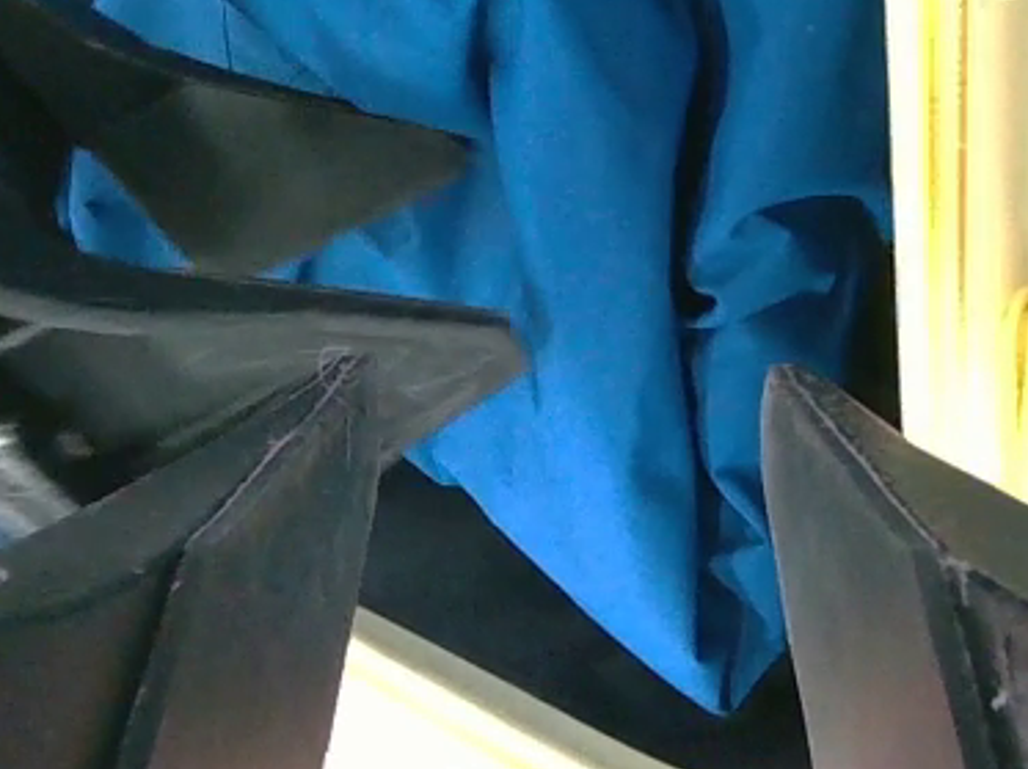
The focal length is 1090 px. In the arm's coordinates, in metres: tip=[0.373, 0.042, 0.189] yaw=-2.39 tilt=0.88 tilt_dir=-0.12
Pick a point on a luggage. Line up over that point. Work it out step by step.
Luggage: pixel (968, 133)
Where the gripper would land: (865, 249)
Error right in the picture ≈ 0.030 m
Error up in the picture ≈ 0.031 m
Picture right, in the arm's axes = (cos(yaw), sin(yaw)) = (cos(-2.39), sin(-2.39)) = (-0.731, -0.683)
Picture up, in the arm's axes = (-sin(yaw), cos(yaw)) = (0.683, -0.731)
Move = error right · picture right + error up · picture up = 0.030 · (-0.731, -0.683) + 0.031 · (0.683, -0.731) = (-0.001, -0.043) m
New position = tip + move = (0.373, 0.042) + (-0.001, -0.043) = (0.372, -0.001) m
Length of the move = √((-0.001)² + (-0.043)²) = 0.043 m
Already lined up (within 0.02 m)? 0.043 ≥ 0.02, so no
